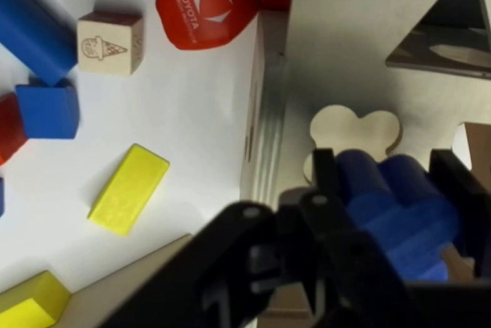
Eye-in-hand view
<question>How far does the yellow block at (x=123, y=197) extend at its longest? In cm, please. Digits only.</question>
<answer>5.9</answer>
